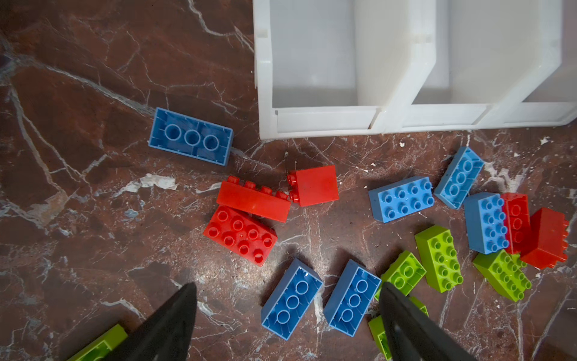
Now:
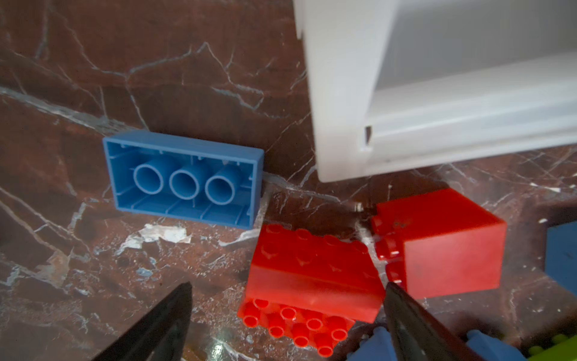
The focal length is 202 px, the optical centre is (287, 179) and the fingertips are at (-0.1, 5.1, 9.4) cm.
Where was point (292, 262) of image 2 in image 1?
[244, 185]
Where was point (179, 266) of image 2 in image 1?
[161, 208]
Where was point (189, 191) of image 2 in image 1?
[193, 142]
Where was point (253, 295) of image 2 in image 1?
[220, 202]
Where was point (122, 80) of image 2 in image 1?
[164, 89]
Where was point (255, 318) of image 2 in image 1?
[216, 229]
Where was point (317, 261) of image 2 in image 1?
[258, 187]
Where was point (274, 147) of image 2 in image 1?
[239, 134]
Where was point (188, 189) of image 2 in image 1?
[193, 141]
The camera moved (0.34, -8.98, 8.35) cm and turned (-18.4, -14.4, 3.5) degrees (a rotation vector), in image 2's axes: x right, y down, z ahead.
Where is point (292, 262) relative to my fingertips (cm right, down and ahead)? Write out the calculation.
In image 1: (244, 185)
Lens distortion: small
Corrected for the turn = (244, 185) rotated by (18.4, 14.4, -3.5) degrees = (294, 120)
Shift in y = 120 - 262 = -142 px
Pixels from centre = 120 - 179 = -59 px
Depth = (focal length * move down - pixels from centre * move ahead) / shift = (202 * (-8.98) - (-59) * 8.35) / (-142) = (-1813.96 - (-492.65)) / (-142) = -1321.31 / (-142) = 9.3 cm
Right of the camera: about 0.2 cm
Down from the camera: about 3.5 cm
Offset = (right, down, depth) - fingertips = (0.2, 3.5, 9.3) - (-0.1, 5.1, 9.4) = (0.3, -1.6, -0.1) cm
If I closed now, would that point be between the fingertips? maybe
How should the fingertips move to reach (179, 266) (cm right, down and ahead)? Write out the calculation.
In image 1: (161, 208)
Lens distortion: small
Corrected for the turn = (161, 208) rotated by (18.4, 14.4, -3.5) degrees = (223, 148)
Shift in y = 148 - 266 = -118 px
Pixels from centre = 148 - 179 = -31 px
Depth = (focal length * move down - pixels from centre * move ahead) / shift = (202 * (-8.98) - (-31) * 8.35) / (-118) = (-1813.96 - (-258.85)) / (-118) = -1555.11 / (-118) = 13.2 cm
Right of the camera: about -7.1 cm
Down from the camera: about 5.2 cm
Offset = (right, down, depth) - fingertips = (-7.1, 5.2, 13.2) - (-0.1, 5.1, 9.4) = (-7.0, 0.1, 3.8) cm
If I closed now, would that point be between the fingertips? no
